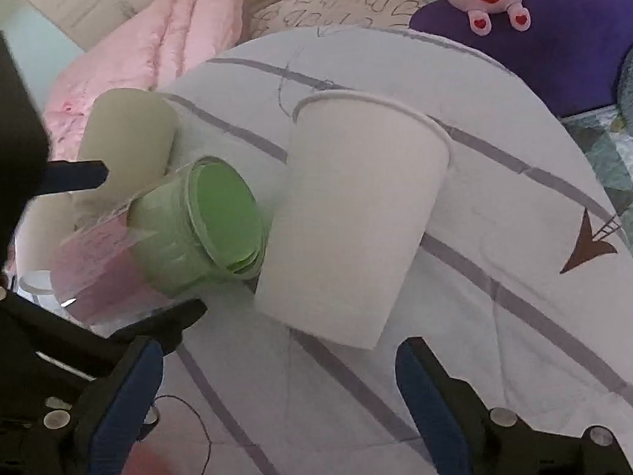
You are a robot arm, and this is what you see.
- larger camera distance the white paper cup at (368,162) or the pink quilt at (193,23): the pink quilt
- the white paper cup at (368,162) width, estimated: 5 centimetres
